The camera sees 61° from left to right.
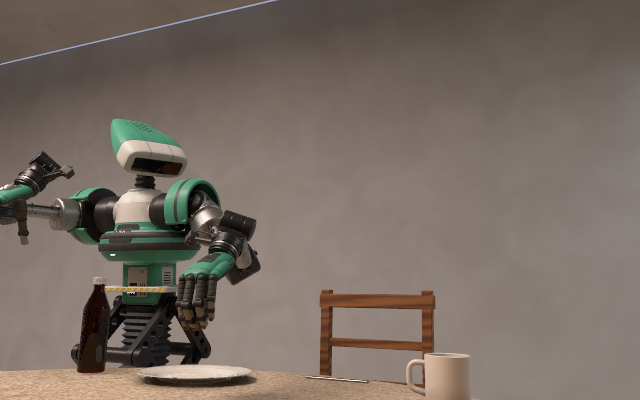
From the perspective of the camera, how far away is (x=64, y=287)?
4.54 meters

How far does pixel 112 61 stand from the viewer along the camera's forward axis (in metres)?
4.83

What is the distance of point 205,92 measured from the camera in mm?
4321

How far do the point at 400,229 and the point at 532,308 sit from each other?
0.90 meters

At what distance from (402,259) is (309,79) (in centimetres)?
149.4

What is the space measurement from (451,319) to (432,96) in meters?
1.43

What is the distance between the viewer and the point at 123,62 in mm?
4766

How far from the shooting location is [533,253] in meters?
3.11

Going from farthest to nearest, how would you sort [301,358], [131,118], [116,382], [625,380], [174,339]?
1. [131,118]
2. [174,339]
3. [301,358]
4. [625,380]
5. [116,382]

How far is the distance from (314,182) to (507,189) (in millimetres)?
1283

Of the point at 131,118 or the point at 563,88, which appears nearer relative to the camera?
the point at 563,88

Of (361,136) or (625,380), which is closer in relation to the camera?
(625,380)

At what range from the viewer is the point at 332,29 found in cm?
394.6

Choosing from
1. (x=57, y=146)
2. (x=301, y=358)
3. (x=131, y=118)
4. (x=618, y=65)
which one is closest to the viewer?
(x=618, y=65)

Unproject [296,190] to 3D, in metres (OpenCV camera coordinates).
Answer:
(-0.167, -0.067, 3.815)

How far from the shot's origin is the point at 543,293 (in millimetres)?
3045

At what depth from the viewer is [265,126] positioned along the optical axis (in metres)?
4.03

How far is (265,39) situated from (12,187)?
3.16 metres

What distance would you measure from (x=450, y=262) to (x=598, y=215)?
861 mm

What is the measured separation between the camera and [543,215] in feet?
10.24

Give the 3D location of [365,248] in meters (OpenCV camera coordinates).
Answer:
(0.298, 0.317, 3.525)

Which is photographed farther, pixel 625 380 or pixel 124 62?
pixel 124 62

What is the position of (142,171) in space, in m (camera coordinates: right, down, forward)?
(-0.554, -0.089, 1.681)
